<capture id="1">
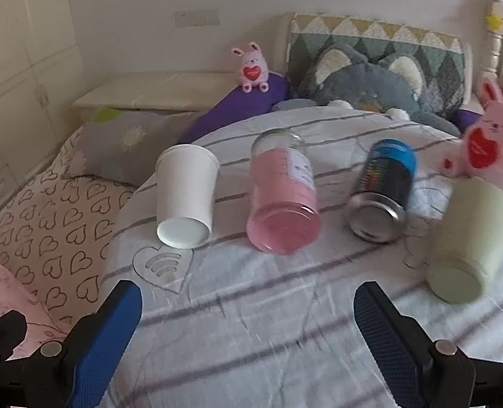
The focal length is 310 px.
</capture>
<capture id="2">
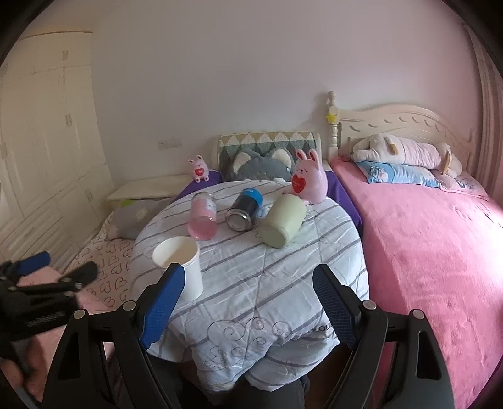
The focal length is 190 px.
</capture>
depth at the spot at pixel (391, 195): 0.797 m
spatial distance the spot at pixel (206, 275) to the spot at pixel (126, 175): 1.987 m
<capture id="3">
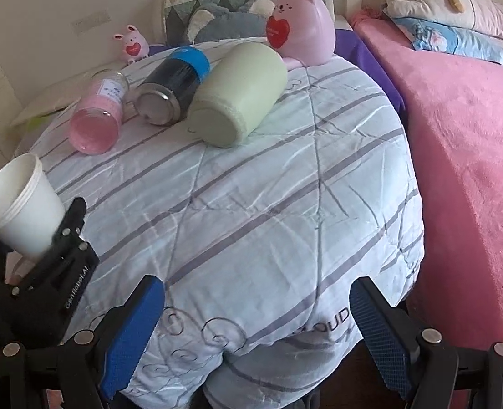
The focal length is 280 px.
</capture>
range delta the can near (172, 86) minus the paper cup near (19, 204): 0.151 m
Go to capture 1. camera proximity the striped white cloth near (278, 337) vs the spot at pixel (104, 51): The striped white cloth near (278, 337)
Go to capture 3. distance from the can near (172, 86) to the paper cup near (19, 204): 0.211 m
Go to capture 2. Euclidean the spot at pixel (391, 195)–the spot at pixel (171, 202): 1.301 m
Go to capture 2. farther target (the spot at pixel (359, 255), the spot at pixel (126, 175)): The spot at pixel (126, 175)
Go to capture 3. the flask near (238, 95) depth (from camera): 0.237 m
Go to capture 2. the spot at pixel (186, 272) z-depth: 0.251 m
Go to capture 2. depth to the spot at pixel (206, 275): 0.342 m
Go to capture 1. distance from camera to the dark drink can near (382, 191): 0.270 m
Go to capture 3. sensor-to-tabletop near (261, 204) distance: 0.217 m
